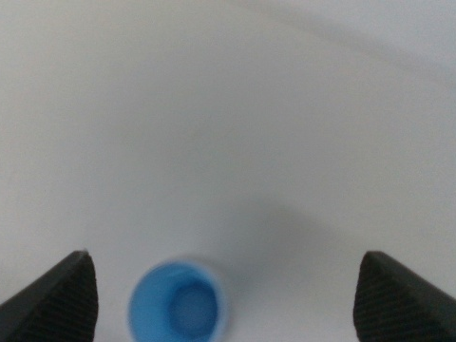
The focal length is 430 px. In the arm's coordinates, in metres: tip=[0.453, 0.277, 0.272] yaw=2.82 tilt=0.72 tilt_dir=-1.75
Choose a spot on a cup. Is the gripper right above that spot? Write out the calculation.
Cup: at (180, 304)
Going straight down, the gripper lands at: (246, 319)
Error right in the image ≈ -0.055 m
Error up in the image ≈ 0.011 m
Image right, in the arm's axes = (cos(yaw), sin(yaw)) = (cos(2.82), sin(2.82)) = (-0.949, 0.316)
Image up, in the arm's axes = (-sin(yaw), cos(yaw)) = (-0.316, -0.949)
Move = error right × image right + error up × image up = -0.055 × (-0.949, 0.316) + 0.011 × (-0.316, -0.949) = (0.049, -0.028) m
Goal = tip + move = (0.453, 0.277) + (0.049, -0.028) = (0.502, 0.249) m
Distance to move = √(0.049² + (-0.028)²) = 0.056 m
Lined up (within 0.02 m)? 0.056 ≥ 0.02, so no
